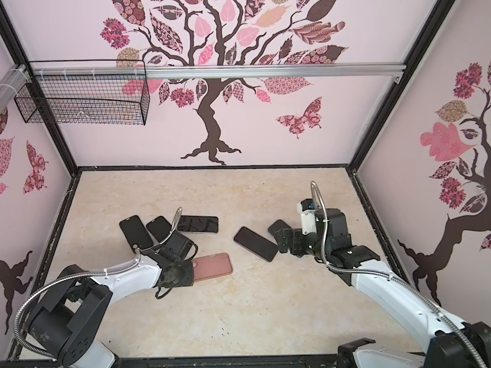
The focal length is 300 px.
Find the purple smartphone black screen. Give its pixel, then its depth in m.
(258, 243), 1.006 m
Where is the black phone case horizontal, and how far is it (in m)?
(213, 224), 1.060 m
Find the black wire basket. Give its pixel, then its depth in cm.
(63, 91), 96.8 cm
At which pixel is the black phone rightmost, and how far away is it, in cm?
(278, 225), 105.3 cm
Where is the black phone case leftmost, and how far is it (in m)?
(138, 238), 1.019 m
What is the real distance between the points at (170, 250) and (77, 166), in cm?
73.9
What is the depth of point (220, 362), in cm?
78.5
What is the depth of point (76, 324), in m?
0.443
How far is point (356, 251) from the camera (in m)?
0.623
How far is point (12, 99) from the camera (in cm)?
82.7
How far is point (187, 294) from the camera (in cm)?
89.7
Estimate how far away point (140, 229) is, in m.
1.044
